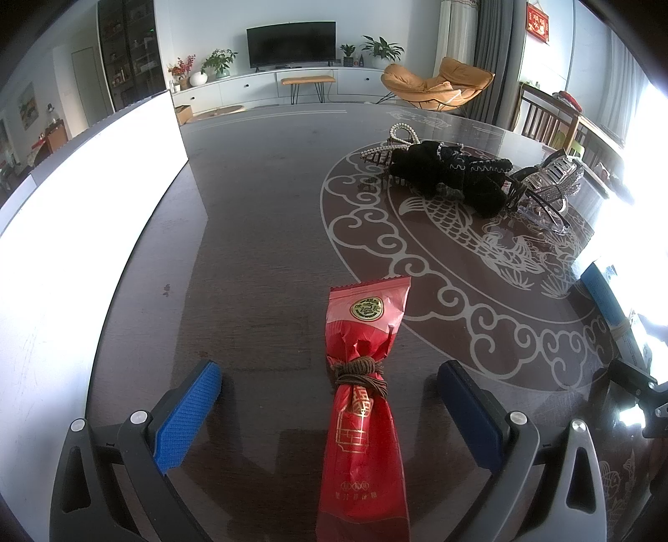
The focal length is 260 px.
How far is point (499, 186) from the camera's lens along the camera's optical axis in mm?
174

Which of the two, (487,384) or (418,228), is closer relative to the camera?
(487,384)

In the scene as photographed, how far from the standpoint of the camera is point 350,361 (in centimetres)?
9.2

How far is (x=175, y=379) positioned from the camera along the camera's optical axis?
4.32 inches

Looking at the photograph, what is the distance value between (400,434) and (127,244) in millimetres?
220

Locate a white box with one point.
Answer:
[84, 200]

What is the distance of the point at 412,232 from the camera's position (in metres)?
0.170

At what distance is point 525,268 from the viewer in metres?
0.154

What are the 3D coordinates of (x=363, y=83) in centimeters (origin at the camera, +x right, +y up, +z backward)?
(35.4, 209.8, -200.4)

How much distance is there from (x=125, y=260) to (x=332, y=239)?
0.160 m

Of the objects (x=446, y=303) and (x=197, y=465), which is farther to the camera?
(x=446, y=303)

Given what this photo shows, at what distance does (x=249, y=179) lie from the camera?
215 mm

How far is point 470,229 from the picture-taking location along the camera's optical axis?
0.176 m

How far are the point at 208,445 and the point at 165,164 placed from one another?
255 millimetres

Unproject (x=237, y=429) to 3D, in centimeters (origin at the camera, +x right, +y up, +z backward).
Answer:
(-4.1, -6.3, -9.8)

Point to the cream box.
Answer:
(606, 300)

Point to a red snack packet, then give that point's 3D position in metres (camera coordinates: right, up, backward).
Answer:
(363, 400), at (0.012, -0.038, -0.081)

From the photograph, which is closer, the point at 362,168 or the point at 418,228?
the point at 418,228

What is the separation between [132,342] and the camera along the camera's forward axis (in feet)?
0.392

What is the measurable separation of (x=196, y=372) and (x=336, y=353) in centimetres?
5.8

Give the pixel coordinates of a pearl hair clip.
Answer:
(390, 146)
